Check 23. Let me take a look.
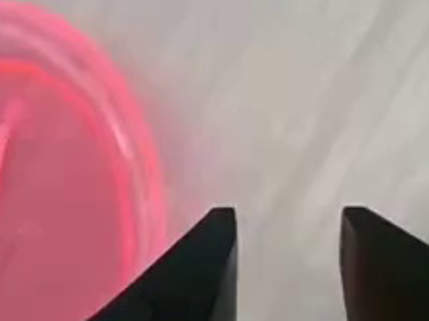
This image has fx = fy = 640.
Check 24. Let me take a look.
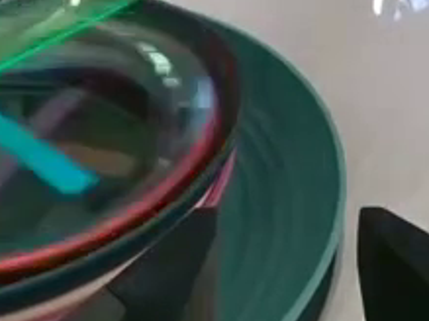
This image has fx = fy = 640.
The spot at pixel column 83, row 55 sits twenty-nine centimetres from the camera.
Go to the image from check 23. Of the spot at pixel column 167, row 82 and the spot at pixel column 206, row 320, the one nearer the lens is the spot at pixel column 206, row 320.
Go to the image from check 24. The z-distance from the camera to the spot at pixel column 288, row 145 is twenty-eight centimetres.
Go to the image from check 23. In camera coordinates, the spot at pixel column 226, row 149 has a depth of nineteen centimetres.
